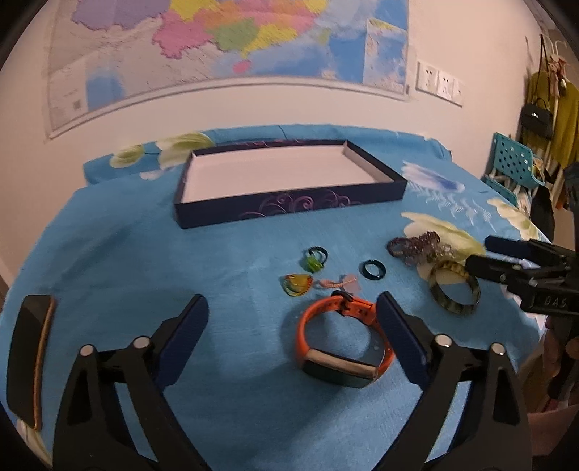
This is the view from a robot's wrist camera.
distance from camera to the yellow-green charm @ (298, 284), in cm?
16.2 cm
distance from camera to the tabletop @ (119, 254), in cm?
18.1 cm
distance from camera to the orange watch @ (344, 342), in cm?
13.3 cm
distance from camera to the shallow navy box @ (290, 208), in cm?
24.5 cm
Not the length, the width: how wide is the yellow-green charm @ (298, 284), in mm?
23 mm
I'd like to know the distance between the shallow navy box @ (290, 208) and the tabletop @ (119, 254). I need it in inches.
7.6 in
